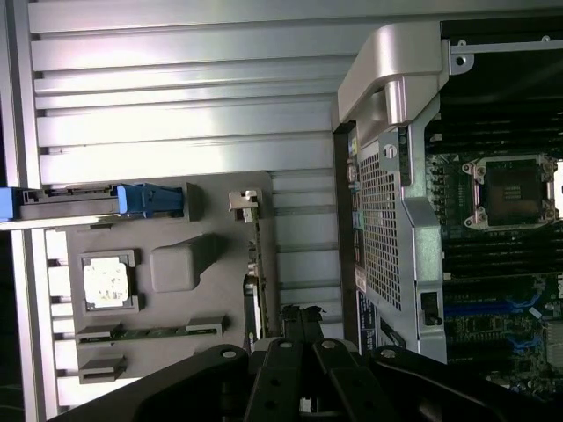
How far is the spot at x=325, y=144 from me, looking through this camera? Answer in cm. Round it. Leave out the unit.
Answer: 37
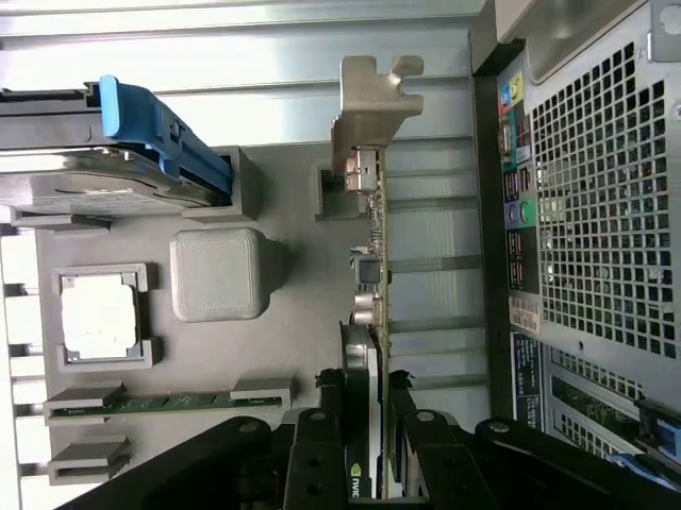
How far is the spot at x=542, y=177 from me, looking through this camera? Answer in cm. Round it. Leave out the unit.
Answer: 21
